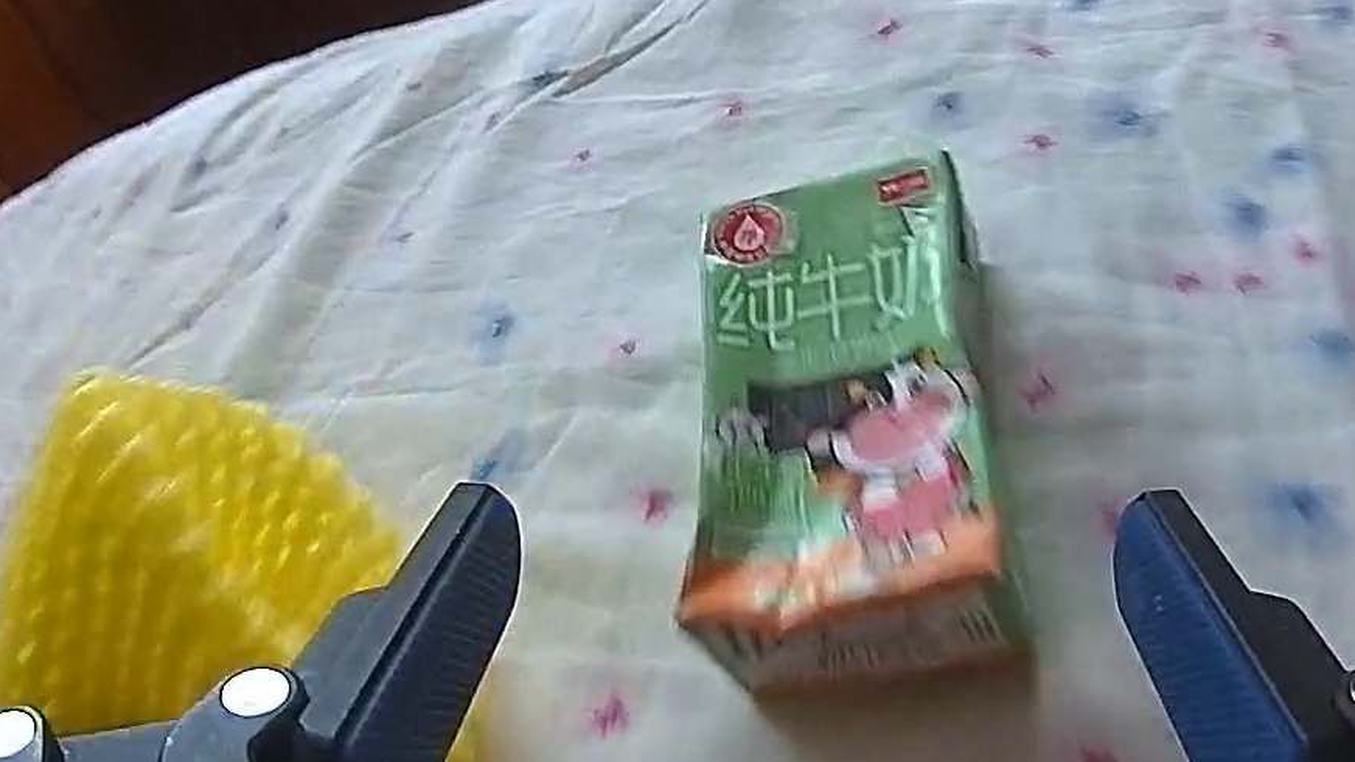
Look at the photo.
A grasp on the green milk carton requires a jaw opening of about 44 mm.
